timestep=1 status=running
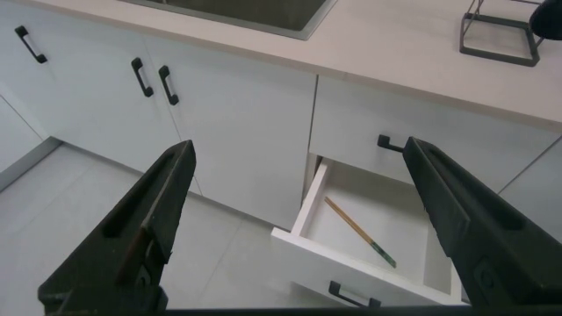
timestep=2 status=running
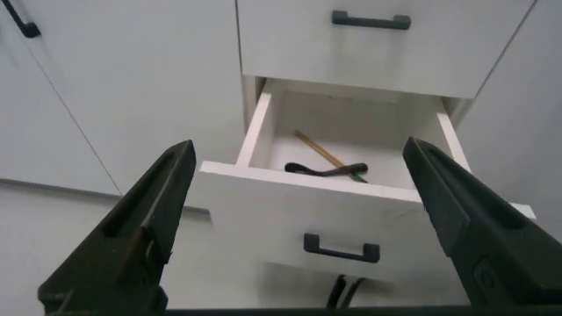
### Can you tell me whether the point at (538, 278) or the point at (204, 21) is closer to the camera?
The point at (538, 278).

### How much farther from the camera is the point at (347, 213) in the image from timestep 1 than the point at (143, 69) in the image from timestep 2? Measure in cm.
26.4 centimetres.

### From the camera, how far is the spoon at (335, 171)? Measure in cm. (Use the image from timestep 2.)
~53.6 centimetres.

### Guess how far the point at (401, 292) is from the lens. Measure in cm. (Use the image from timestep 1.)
~48.5 centimetres.

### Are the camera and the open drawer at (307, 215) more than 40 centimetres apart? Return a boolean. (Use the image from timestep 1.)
True

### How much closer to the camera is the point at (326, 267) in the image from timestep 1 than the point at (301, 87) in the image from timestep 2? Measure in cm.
15.4 centimetres.

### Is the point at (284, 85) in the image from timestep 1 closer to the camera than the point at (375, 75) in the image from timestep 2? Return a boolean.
False

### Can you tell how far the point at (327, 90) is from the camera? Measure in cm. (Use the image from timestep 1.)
~48.6 centimetres.

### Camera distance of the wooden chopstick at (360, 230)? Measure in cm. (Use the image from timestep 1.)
~70.5 centimetres.

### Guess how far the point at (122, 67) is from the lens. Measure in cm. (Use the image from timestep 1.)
~64.1 centimetres.

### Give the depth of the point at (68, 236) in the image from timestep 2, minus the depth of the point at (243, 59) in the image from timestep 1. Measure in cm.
26.2 centimetres.

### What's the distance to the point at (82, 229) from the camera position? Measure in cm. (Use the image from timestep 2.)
~77.7 centimetres.

